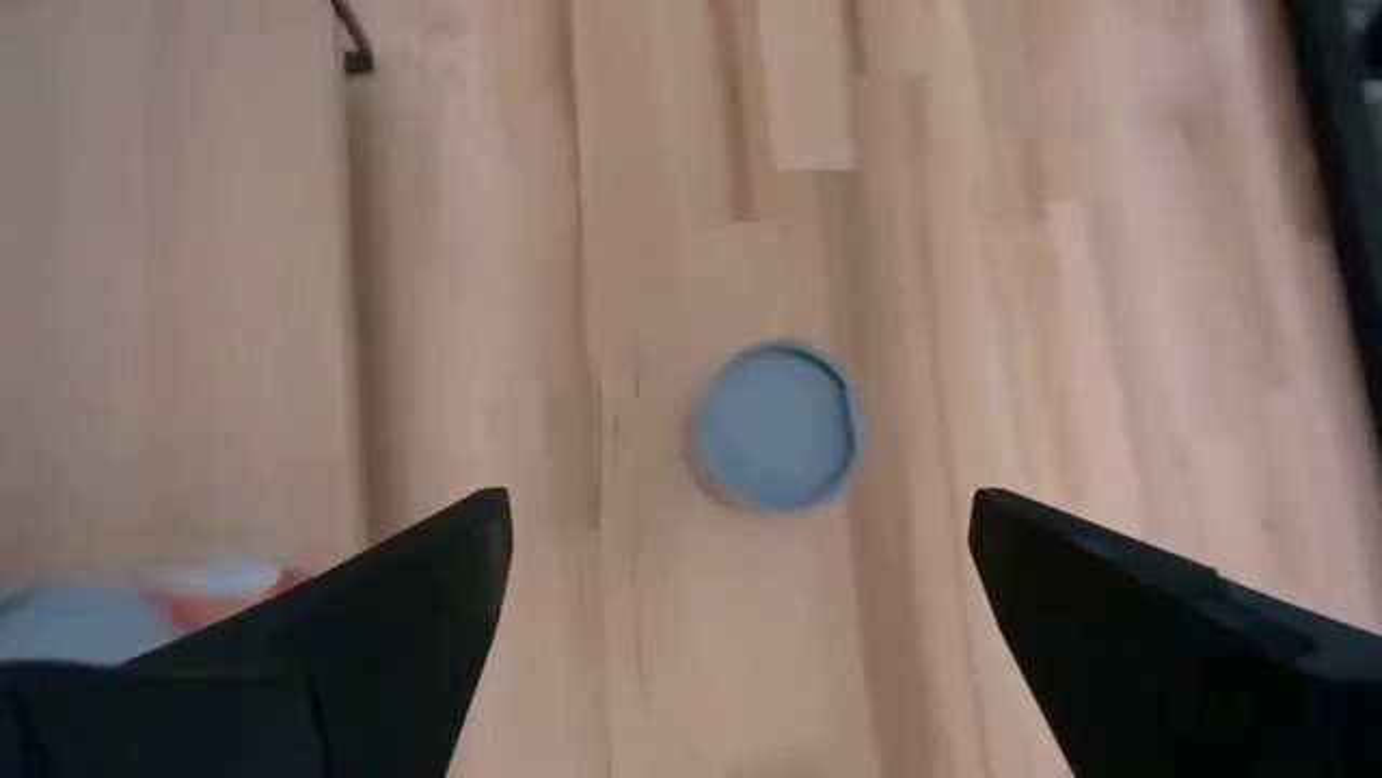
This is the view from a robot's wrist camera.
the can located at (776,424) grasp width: 0.08 metres.
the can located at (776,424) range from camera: 0.32 metres.
